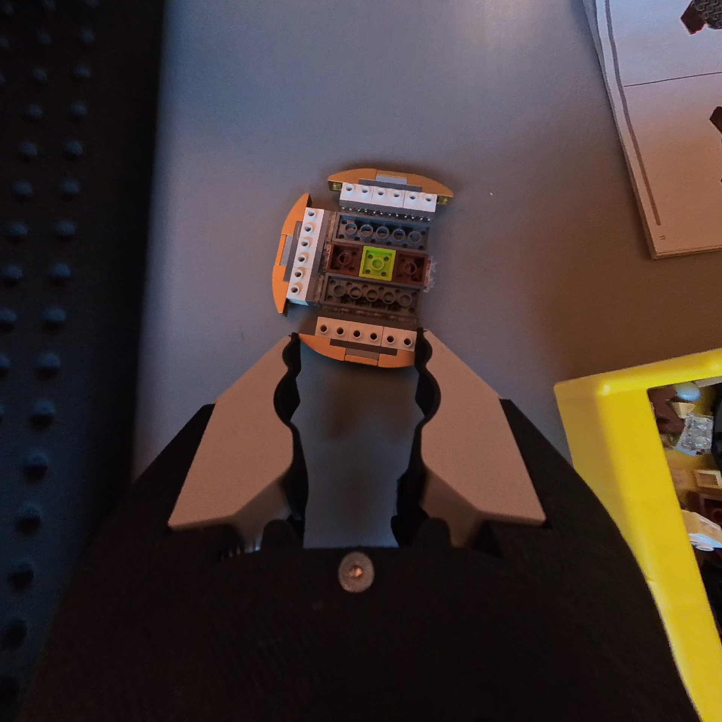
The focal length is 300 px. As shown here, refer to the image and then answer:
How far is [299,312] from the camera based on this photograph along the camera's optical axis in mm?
159

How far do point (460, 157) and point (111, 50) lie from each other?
0.635 ft

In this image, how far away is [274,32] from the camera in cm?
17.9

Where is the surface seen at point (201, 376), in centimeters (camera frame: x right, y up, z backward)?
(-8.2, -0.8, -15.6)

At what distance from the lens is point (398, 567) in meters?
0.051

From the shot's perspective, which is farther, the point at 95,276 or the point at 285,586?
the point at 95,276

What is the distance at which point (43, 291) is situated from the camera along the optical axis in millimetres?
142

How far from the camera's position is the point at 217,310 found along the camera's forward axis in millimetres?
161

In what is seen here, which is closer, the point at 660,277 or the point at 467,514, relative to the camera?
the point at 467,514

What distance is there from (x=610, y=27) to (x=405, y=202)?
0.519 ft

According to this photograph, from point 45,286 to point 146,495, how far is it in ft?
0.467

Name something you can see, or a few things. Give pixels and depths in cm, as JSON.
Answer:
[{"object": "instruction booklet", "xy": [672, 117], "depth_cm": 16.2}, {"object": "lego build", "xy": [375, 263], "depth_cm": 15.0}, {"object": "dark studded mat", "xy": [58, 273], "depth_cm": 14.3}]

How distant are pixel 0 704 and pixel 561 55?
406mm

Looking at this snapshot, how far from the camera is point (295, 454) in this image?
0.075 m

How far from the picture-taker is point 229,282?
0.532ft

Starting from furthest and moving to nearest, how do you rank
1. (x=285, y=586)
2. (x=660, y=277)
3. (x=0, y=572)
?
(x=660, y=277), (x=0, y=572), (x=285, y=586)

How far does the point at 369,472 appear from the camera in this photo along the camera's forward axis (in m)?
0.148

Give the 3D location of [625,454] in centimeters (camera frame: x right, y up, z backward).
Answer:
(8.4, -3.0, -9.7)
